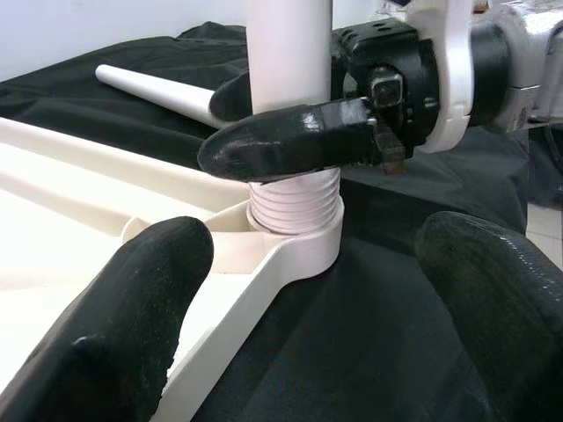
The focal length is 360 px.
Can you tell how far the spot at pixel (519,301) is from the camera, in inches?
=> 2.5 in
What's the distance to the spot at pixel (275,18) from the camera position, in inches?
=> 5.5 in
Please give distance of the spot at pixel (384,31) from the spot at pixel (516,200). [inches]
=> 6.5 in
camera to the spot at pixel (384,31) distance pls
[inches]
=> 5.9 in
